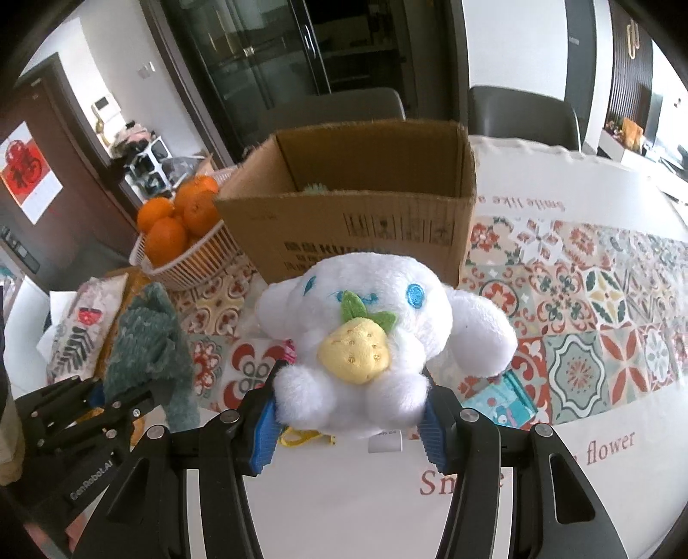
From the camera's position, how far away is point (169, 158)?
126.0 centimetres

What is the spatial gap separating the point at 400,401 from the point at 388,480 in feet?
0.576

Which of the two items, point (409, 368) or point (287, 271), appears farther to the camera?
point (287, 271)

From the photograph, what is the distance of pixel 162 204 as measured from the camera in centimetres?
39.0

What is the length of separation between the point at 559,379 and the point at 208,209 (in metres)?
0.474

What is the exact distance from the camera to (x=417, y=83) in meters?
1.104

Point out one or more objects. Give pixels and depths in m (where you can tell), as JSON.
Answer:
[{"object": "open cardboard box", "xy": [369, 206], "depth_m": 0.176}, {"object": "tiled cloth", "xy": [603, 309]}, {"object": "white plush dog", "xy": [377, 326], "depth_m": 0.099}]

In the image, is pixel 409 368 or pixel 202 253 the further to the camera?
pixel 202 253

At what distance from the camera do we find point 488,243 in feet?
1.025

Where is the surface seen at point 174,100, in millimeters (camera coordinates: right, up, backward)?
(-1035, 1172, -997)

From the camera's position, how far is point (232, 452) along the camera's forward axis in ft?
0.201

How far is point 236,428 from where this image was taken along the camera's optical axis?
0.070 m

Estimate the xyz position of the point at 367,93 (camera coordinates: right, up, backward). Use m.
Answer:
(0.046, 0.462, -0.473)

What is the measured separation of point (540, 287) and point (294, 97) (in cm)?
151.7

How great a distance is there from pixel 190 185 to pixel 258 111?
1.309m

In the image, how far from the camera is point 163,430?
6.3cm

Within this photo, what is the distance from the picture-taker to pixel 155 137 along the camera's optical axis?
1.150 metres

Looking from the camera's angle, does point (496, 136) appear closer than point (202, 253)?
No
